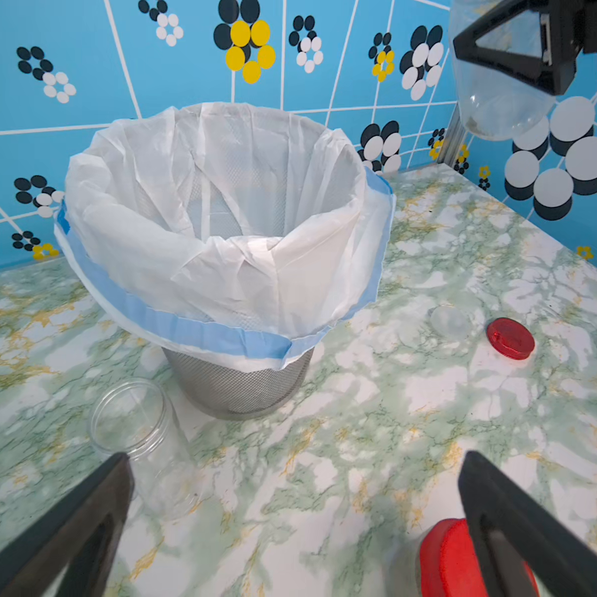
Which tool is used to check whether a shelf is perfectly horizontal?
A spirit level
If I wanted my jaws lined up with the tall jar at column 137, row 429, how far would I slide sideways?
10.4 centimeters left
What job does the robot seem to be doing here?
It seems to be handling clear jars and their lids around a lined bin, perhaps to throw some away.
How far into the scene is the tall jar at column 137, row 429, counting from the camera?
22.7 centimeters
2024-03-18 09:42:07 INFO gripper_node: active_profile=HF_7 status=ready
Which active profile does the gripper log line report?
HF_7
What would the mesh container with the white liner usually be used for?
It is normally used for collecting rubbish.
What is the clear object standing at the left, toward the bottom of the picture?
It is a clear, see-through jar with no lid on it.
